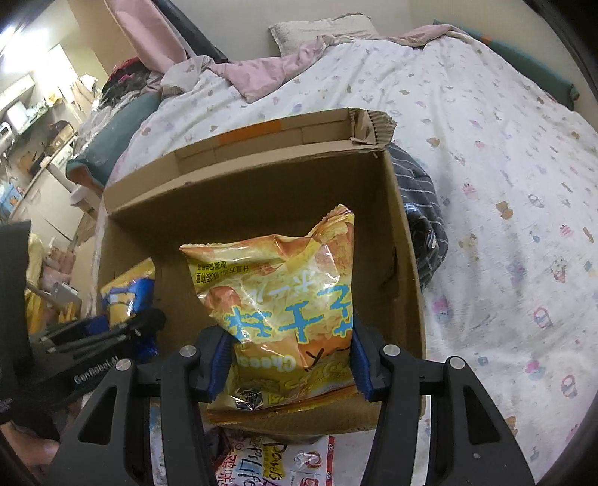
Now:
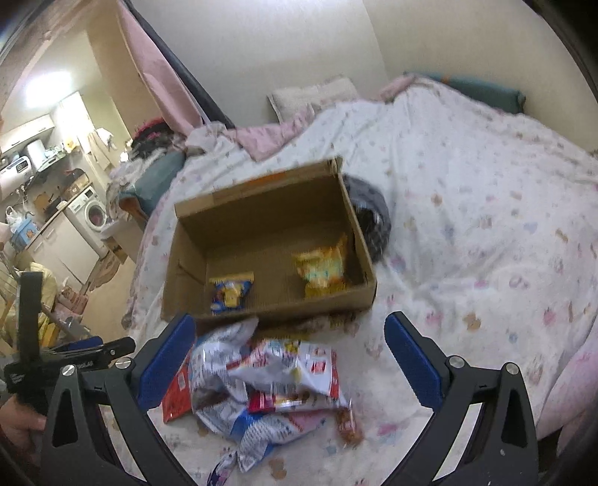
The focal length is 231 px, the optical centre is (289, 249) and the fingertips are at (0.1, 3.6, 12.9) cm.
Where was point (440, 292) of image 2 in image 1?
[488, 371]
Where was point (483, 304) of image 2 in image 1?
[527, 407]
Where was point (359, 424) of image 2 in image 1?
out of view
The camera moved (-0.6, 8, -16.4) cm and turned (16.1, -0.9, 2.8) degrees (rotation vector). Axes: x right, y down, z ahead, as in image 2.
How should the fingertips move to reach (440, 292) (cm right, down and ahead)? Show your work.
Match in image 1: (488, 371)
Lens distortion: too large to triangulate
Depth by eye ≈ 25.7 cm
Right of the camera ≈ 20.1 cm
Down from the camera ≈ 5.8 cm
From the fingertips = (right, down, depth) − fingertips = (20.1, 5.8, 25.7) − (0.1, 3.6, 12.9) = (20.0, 2.2, 12.8) cm
Between the fingers? no
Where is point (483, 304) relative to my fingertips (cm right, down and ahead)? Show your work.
Match in image 1: (527, 407)
Lens distortion: too large to triangulate
Depth by eye ≈ 19.5 cm
Right of the camera ≈ 23.0 cm
Down from the camera ≈ 6.6 cm
From the fingertips = (right, down, depth) − fingertips = (23.0, 6.6, 19.5) − (0.1, 3.6, 12.9) = (22.9, 3.0, 6.6) cm
Between the fingers? no
